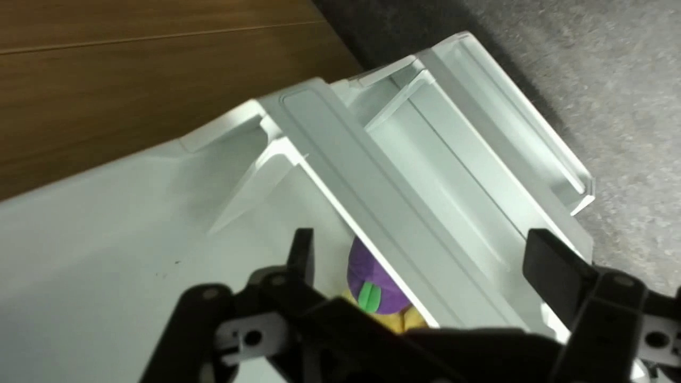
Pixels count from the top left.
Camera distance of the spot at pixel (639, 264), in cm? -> Around 103.1 centimetres.
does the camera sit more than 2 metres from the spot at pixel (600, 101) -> Nope
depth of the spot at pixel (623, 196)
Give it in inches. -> Estimated at 39.5 inches.
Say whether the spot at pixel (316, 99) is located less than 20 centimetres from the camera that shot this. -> Nope
